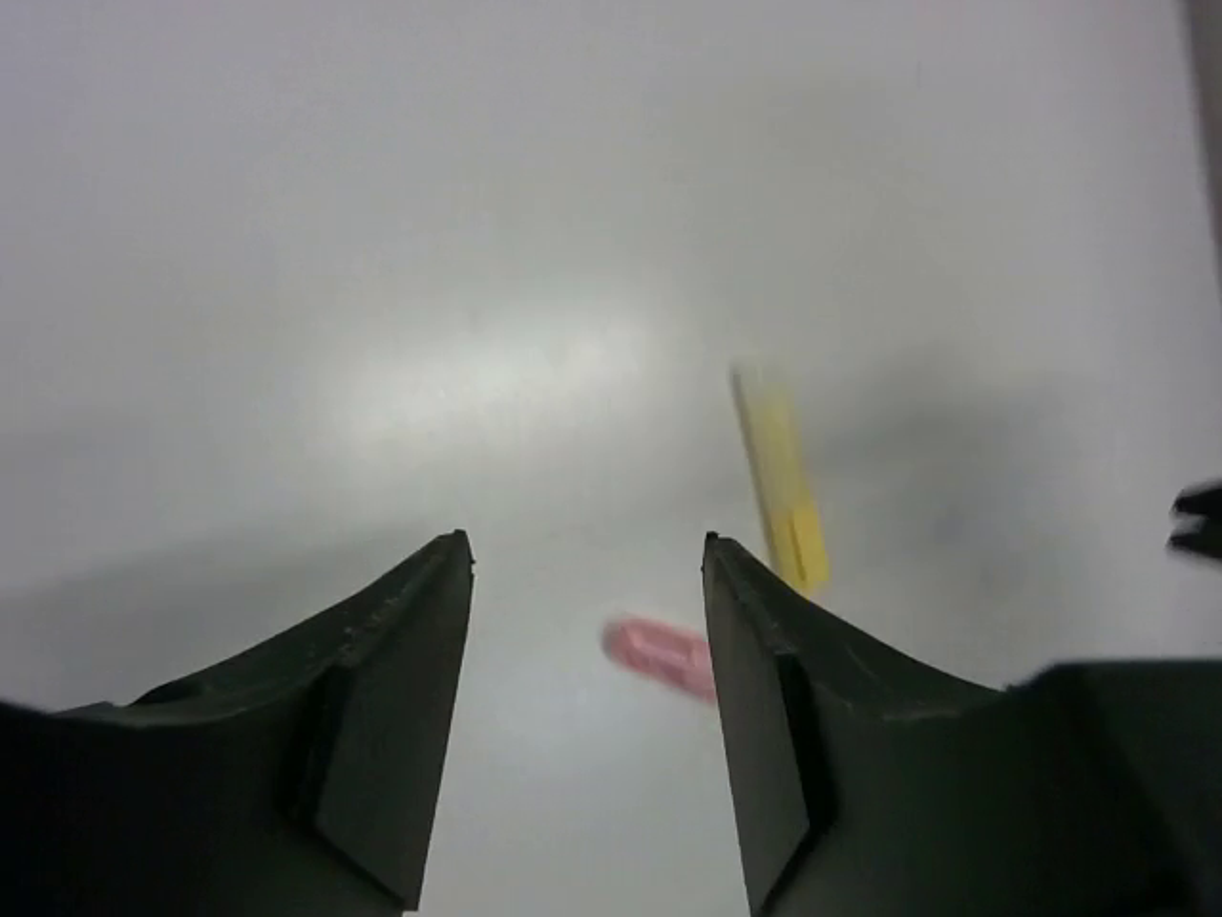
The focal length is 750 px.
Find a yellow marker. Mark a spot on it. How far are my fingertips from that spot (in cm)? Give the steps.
Where the fingertips would meet: pixel (583, 553), depth ≈ 14.9 cm
Yellow marker: pixel (760, 400), depth ≈ 34.6 cm
Ahead = object depth − fingertip depth = 34.6 − 14.9 = 19.7 cm
Right of the fingertips ≈ 7.3 cm
Down from the fingertips ≈ -4.6 cm
Straight-line distance = √(ahead² + right² + down²) = √(19.7² + 7.3² + (-4.6)²) = 21.5 cm
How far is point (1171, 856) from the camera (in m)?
0.031
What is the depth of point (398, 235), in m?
0.275
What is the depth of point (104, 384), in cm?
23.8
